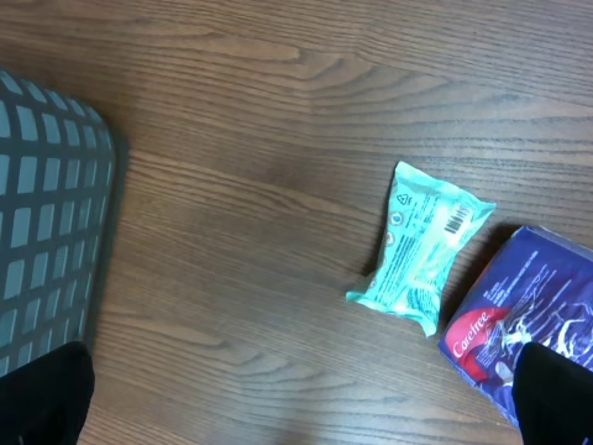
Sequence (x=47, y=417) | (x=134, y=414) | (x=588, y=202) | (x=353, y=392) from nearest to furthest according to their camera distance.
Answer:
1. (x=47, y=417)
2. (x=588, y=202)
3. (x=353, y=392)
4. (x=134, y=414)

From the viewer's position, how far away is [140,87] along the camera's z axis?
387mm

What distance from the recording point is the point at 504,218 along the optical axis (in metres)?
0.34

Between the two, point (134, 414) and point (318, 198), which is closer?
point (318, 198)

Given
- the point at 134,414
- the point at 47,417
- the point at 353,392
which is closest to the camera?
the point at 47,417

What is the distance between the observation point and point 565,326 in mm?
252

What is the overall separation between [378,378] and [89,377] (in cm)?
32.7

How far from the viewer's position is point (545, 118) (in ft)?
1.07

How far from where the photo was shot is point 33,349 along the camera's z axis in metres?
0.31

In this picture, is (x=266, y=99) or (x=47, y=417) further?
(x=266, y=99)

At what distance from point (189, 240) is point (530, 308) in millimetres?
295

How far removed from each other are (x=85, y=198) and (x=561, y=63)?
15.68 inches

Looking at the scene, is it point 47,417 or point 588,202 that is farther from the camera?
point 588,202

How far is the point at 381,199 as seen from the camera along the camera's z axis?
0.36m

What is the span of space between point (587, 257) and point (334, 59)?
0.24 metres

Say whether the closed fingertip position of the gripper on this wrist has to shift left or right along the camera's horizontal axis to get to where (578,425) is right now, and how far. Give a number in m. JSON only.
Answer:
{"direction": "right", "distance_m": 0.051}

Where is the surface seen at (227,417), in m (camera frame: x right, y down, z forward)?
(-0.071, 0.201, 0.411)

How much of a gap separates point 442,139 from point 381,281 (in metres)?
0.13

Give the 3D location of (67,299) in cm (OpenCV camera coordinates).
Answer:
(-19.4, 6.5, 33.7)

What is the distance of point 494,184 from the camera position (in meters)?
0.34

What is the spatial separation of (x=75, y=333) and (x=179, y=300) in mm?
97

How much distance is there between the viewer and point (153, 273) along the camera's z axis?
408 millimetres

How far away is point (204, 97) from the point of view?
37.6 centimetres

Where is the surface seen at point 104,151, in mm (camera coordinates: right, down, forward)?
(-163, -60, 339)

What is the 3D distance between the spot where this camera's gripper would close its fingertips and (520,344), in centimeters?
23.9

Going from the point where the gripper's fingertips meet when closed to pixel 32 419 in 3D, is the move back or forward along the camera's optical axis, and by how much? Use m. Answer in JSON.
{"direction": "back", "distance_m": 0.018}

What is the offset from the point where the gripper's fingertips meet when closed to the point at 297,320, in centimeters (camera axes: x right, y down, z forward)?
(0.2, 6.0, 29.0)
